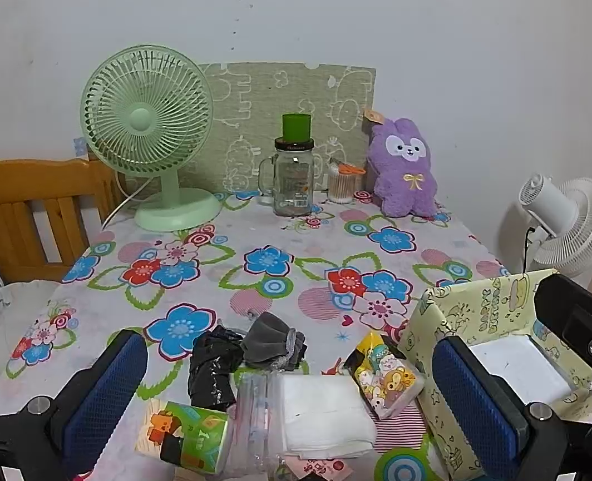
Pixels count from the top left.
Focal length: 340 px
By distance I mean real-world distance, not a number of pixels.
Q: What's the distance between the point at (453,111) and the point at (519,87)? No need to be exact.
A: Around 23 cm.
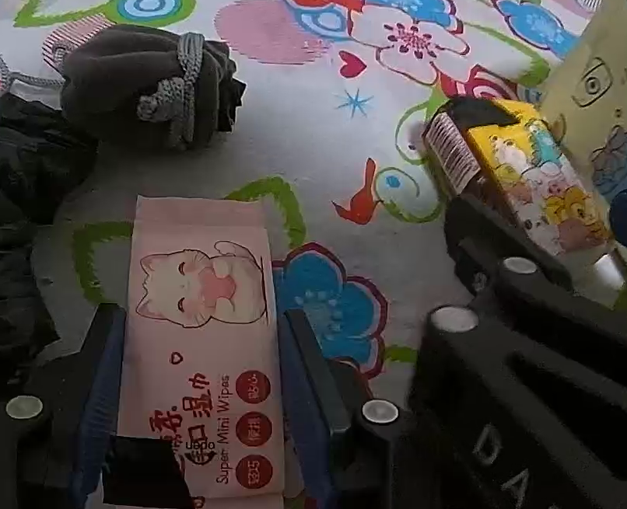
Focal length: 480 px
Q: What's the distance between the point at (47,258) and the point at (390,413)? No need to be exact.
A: Around 11 cm.
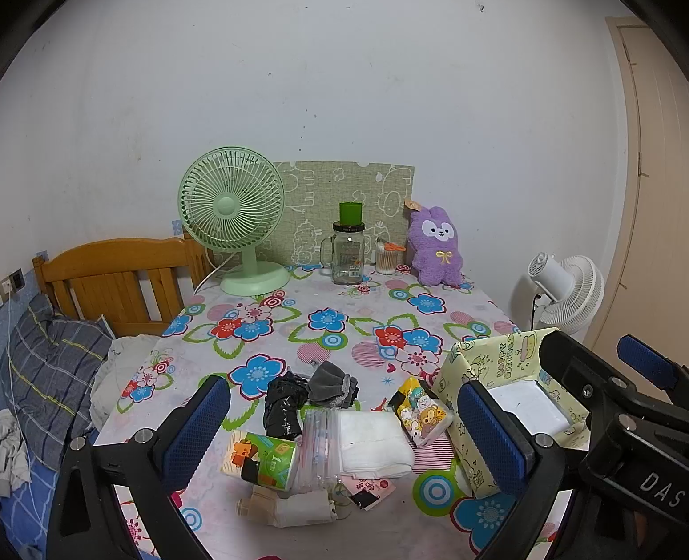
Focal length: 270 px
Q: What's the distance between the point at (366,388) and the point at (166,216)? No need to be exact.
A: Around 70 cm.
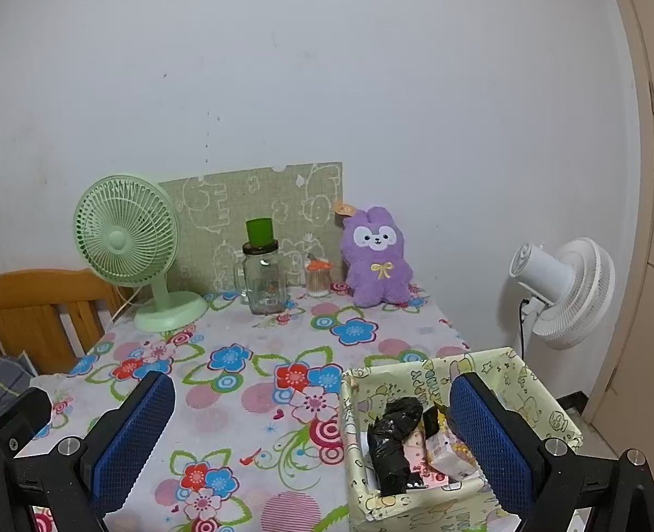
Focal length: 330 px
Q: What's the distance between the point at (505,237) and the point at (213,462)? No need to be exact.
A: Around 83 cm.
